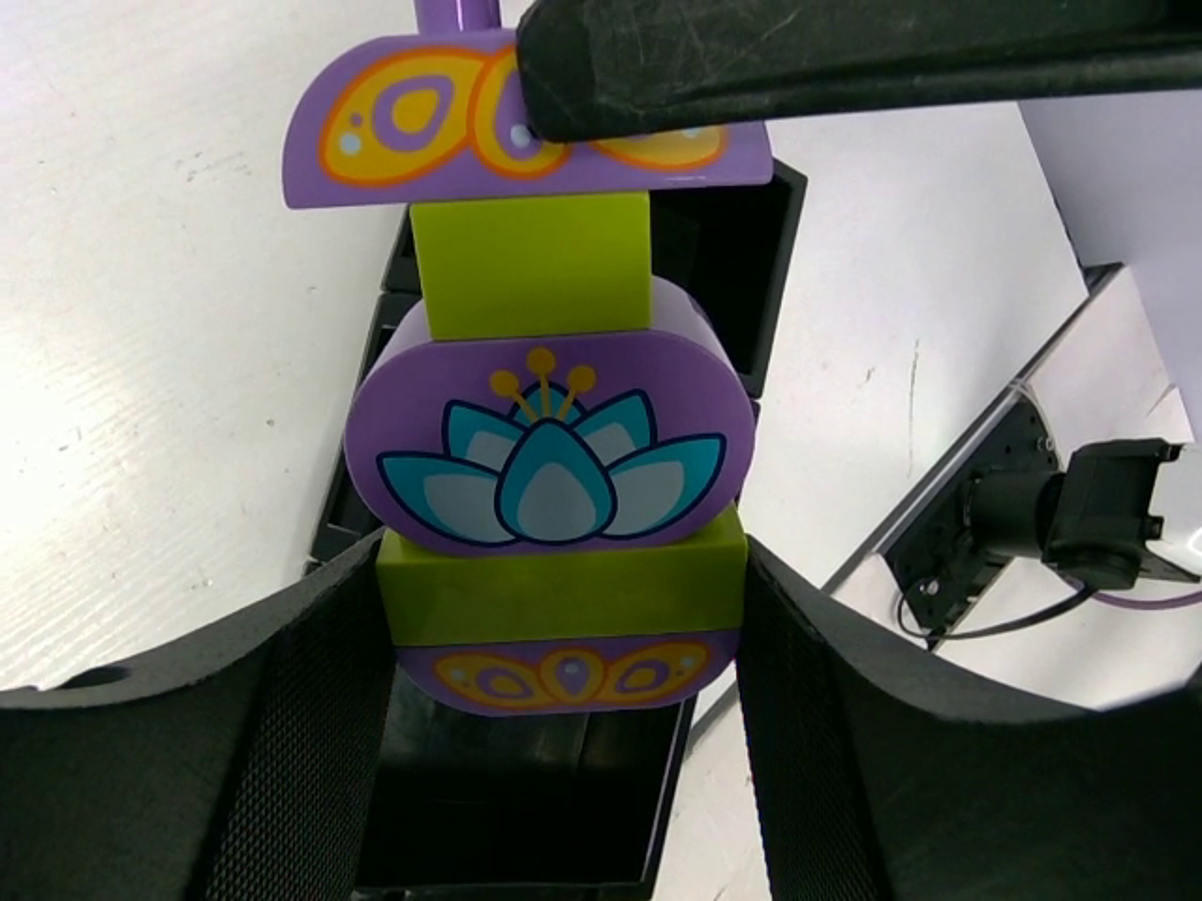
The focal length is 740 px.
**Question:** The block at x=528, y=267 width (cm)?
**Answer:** approx. 1.8 cm

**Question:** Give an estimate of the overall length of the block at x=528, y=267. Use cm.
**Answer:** approx. 3.2 cm

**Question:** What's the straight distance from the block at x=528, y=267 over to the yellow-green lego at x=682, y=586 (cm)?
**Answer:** approx. 6.0 cm

